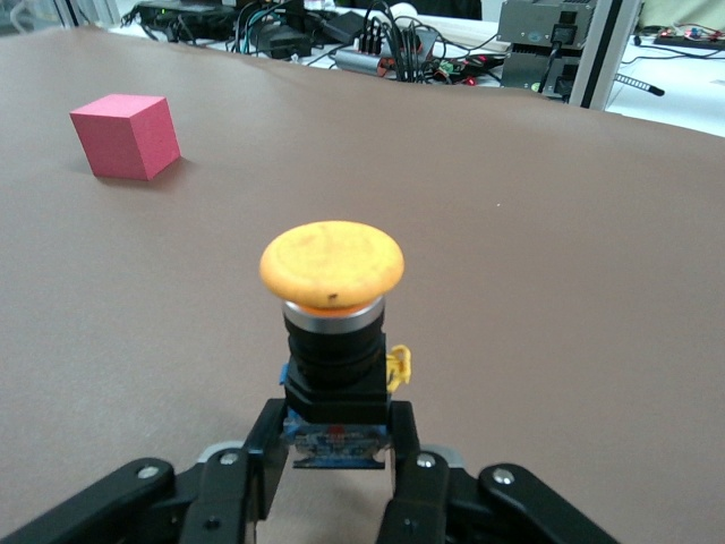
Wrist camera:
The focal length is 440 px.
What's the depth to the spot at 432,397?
21.9 cm
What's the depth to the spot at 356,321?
11.5 cm
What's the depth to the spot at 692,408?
21.4 cm
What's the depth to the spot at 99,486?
10.3 cm
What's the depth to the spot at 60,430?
20.4 cm
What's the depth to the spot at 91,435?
20.2 cm
